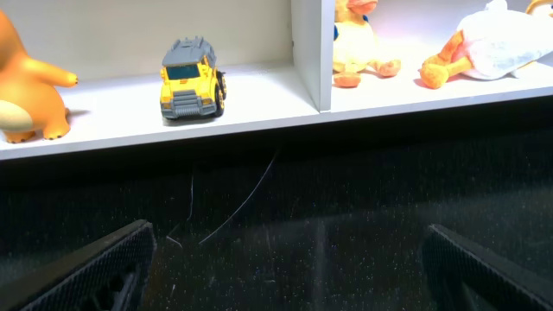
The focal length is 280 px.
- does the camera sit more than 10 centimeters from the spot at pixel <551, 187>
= Yes
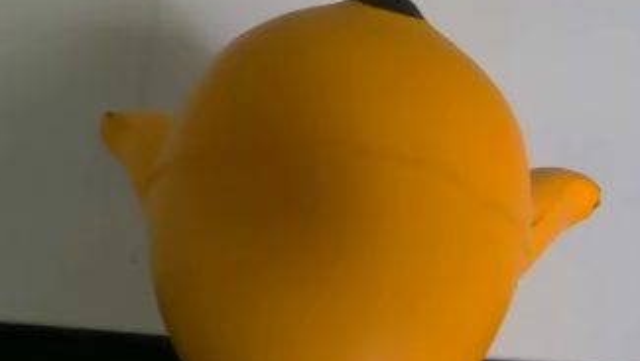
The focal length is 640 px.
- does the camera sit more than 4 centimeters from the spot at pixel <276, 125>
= Yes
